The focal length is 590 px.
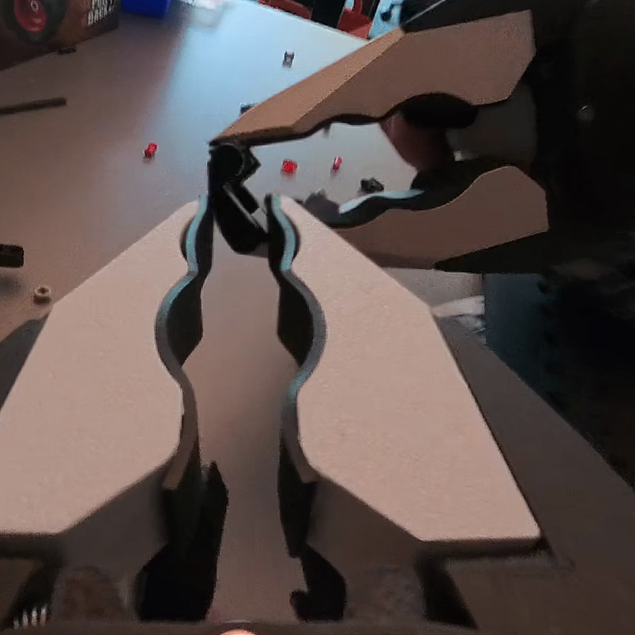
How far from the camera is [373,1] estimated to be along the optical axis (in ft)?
7.864

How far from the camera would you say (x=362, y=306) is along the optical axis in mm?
99

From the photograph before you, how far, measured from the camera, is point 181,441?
0.243ft

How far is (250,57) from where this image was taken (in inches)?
20.38

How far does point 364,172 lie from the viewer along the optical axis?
429 mm

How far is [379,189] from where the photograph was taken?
40.5 cm
